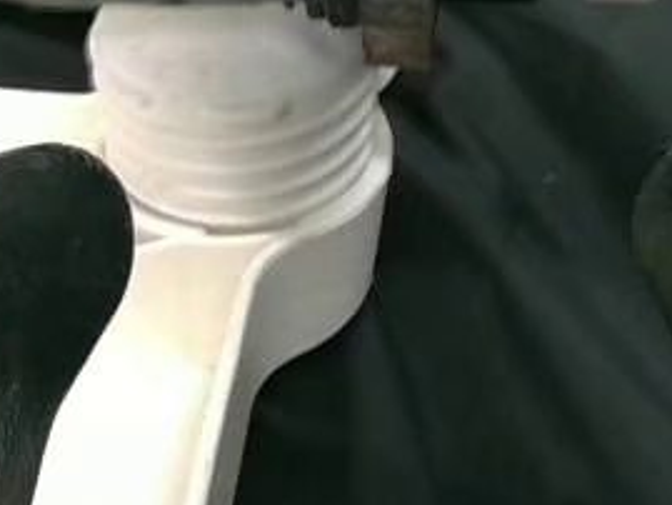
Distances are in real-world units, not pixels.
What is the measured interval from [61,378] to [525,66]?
0.606ft

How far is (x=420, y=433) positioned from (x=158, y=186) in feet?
0.205

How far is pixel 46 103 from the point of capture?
0.669 feet

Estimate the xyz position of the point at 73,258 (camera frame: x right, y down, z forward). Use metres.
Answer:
(-0.023, 0.000, 0.089)

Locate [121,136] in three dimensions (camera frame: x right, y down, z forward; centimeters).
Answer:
(-3.7, -2.0, 17.6)

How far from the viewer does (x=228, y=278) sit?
0.178m

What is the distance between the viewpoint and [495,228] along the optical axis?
0.215 metres

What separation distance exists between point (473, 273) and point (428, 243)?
0.038ft

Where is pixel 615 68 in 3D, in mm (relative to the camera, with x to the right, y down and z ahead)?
(68, -45, 249)

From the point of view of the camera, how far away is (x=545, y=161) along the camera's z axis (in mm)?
228

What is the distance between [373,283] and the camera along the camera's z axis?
0.204m

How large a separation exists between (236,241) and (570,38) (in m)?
0.122

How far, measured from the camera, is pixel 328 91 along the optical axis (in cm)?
16.5

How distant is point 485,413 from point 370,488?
0.025 m

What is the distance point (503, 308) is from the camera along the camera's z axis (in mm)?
201

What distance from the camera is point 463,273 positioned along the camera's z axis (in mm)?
207

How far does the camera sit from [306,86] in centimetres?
16.1

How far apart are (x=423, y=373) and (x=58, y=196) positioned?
113 millimetres
